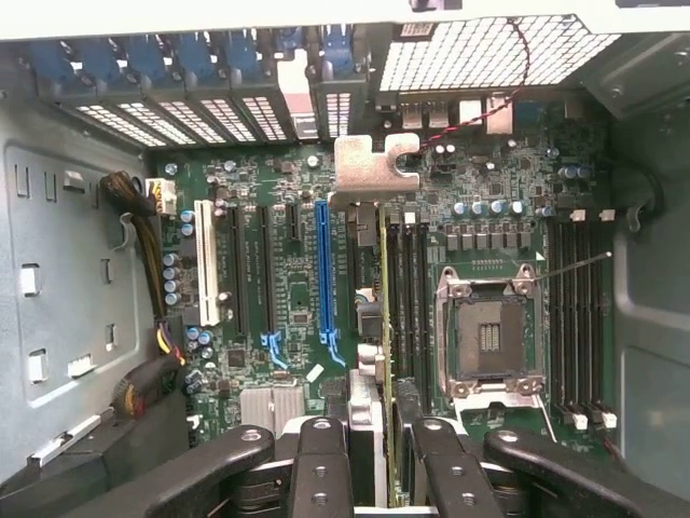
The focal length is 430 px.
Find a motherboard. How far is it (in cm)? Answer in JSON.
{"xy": [286, 288], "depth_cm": 30.2}
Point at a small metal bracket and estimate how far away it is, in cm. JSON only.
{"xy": [368, 177], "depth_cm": 12.0}
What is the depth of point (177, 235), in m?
0.30
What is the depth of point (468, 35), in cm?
19.3
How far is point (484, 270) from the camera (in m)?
0.30
